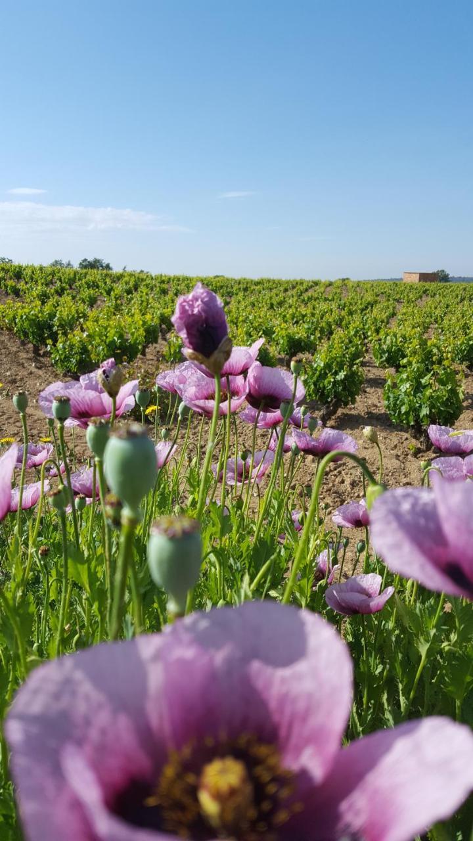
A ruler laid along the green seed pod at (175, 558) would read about 1.5 inches.
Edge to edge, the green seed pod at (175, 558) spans 0.8 inches.
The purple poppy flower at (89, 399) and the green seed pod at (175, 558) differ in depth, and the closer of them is the green seed pod.
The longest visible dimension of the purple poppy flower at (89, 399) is 3.2 inches.
